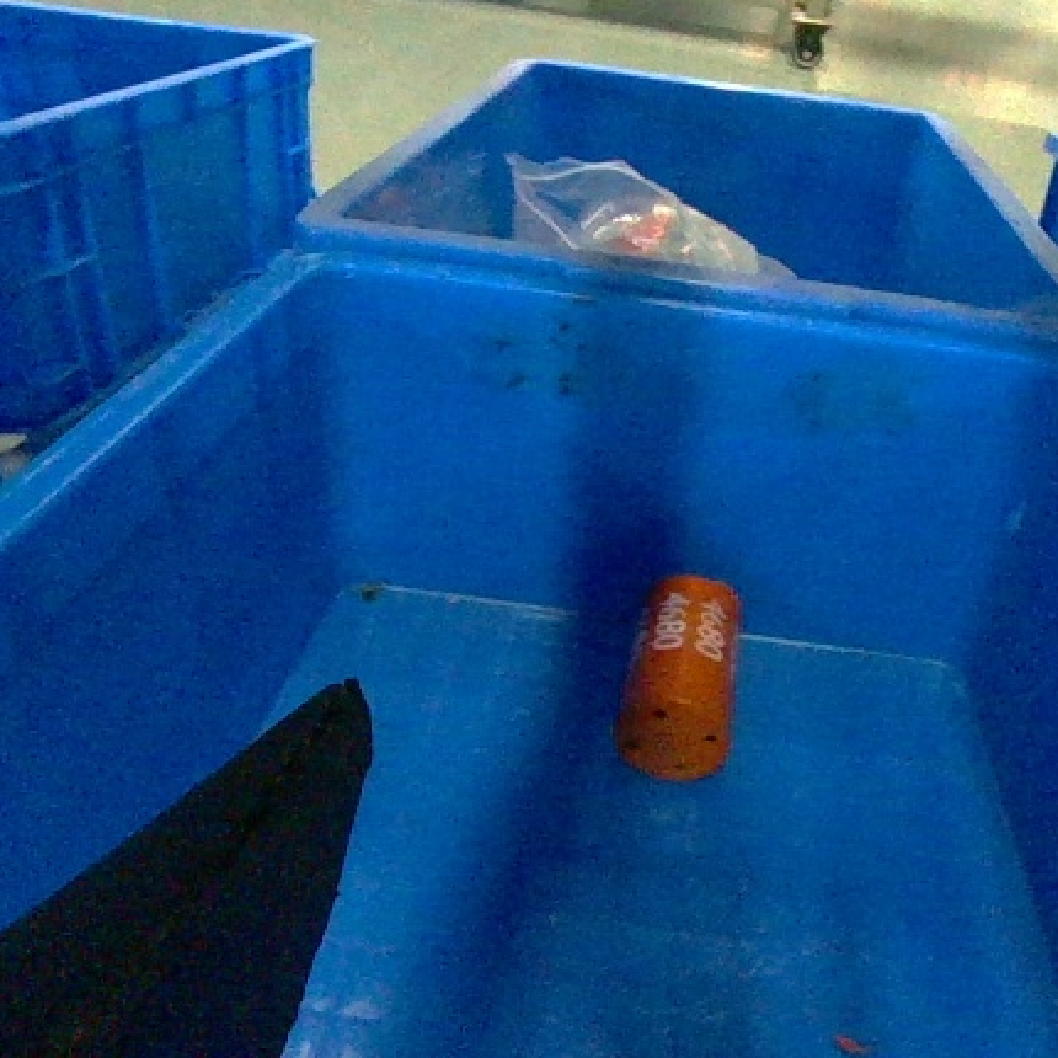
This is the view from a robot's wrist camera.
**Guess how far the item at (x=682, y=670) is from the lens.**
39.7 centimetres

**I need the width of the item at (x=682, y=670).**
4.2 centimetres

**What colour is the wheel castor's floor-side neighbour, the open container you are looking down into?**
The container I am looking down into is blue.

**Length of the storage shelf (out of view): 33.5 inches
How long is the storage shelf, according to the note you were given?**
The storage shelf is 33.5 inches long.

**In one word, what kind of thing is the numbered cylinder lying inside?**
Bin

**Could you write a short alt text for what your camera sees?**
An orange cylinder marked 4680 lies in an open plastic bin, with more bins behind it and a dark pointed shape at the lower left.

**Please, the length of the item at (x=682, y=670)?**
8.9 centimetres

